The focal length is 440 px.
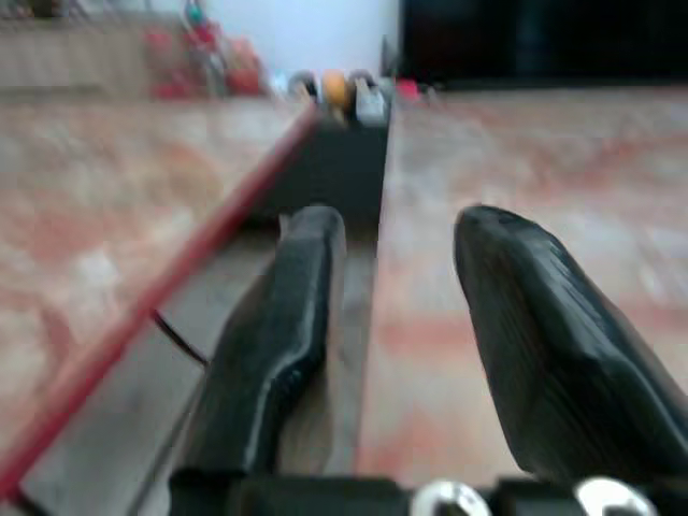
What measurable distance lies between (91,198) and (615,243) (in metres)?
0.473

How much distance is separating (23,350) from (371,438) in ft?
0.662

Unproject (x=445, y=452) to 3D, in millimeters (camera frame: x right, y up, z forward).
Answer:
(39, -76, 169)

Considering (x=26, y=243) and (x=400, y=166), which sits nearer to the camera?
(x=26, y=243)

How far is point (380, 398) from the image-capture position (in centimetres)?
19.4

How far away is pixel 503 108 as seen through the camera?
0.722 m

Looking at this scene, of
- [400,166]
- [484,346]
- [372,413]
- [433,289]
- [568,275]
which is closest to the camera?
[568,275]

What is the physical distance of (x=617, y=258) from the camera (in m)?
0.280

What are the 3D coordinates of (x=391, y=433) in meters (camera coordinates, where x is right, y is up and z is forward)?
(0.019, -0.073, 0.178)

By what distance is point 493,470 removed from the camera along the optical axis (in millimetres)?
161

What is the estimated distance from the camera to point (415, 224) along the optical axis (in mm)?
345

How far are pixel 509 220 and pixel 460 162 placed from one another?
1.350 feet

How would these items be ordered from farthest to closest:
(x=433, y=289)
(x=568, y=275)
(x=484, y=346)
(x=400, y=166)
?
(x=400, y=166) > (x=433, y=289) > (x=484, y=346) > (x=568, y=275)

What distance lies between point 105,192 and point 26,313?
0.221 metres

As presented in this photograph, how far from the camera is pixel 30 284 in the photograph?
307 mm

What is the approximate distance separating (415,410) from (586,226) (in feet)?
0.718

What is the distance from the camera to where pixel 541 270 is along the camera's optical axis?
6.6 centimetres

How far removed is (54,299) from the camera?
0.940 feet

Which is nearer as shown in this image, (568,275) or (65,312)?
(568,275)

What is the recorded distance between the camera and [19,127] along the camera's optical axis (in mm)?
791

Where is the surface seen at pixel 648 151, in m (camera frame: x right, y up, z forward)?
(0.328, 0.112, 0.468)

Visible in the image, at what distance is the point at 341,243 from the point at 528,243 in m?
0.035

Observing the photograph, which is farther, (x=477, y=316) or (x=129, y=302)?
(x=129, y=302)
